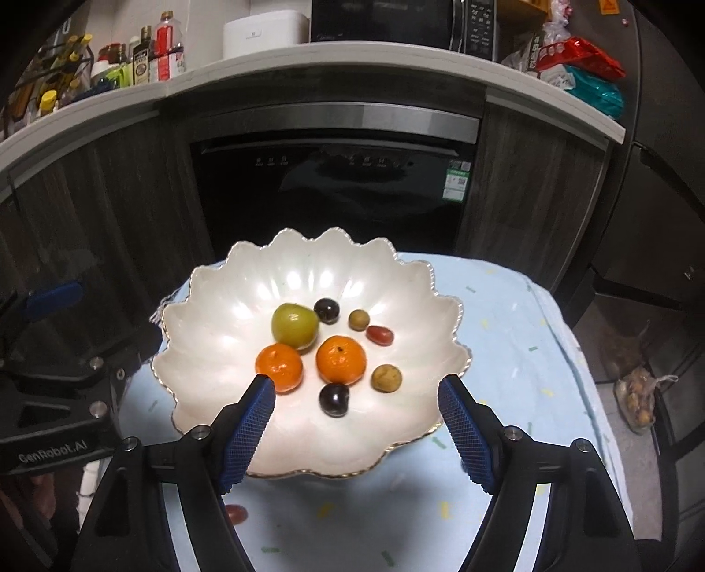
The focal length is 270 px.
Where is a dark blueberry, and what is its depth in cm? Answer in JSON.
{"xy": [334, 396], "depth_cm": 21.5}
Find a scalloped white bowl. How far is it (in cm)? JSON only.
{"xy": [216, 332], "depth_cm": 26.4}
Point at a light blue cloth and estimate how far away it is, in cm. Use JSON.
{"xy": [414, 513], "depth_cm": 16.4}
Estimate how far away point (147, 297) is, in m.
0.448
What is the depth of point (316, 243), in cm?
33.2
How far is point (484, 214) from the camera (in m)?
0.494
